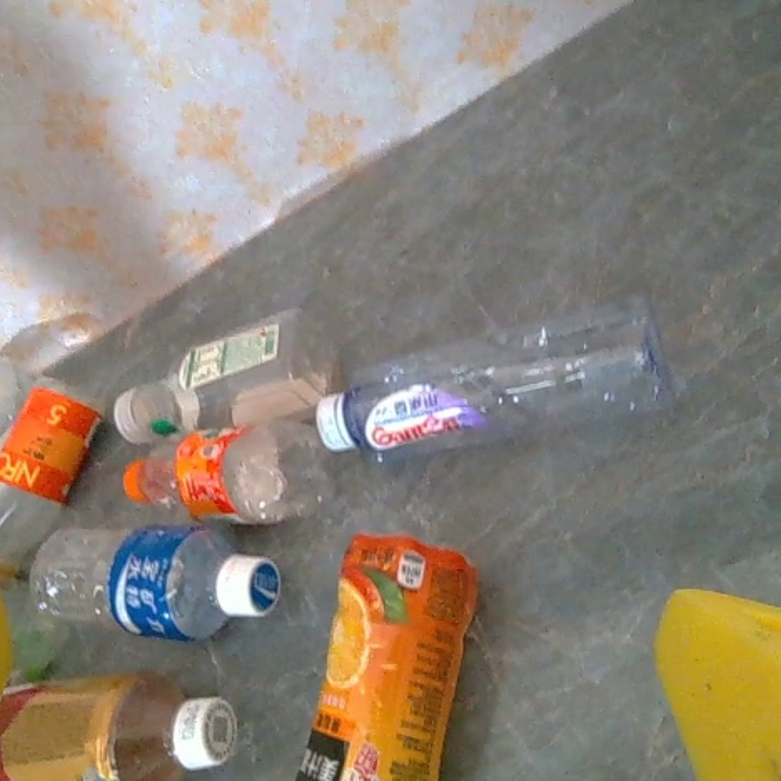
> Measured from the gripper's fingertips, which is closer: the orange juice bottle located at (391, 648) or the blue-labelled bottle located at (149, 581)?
orange juice bottle
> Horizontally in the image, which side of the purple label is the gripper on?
left
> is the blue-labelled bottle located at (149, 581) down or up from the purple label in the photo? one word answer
down
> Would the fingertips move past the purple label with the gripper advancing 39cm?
yes
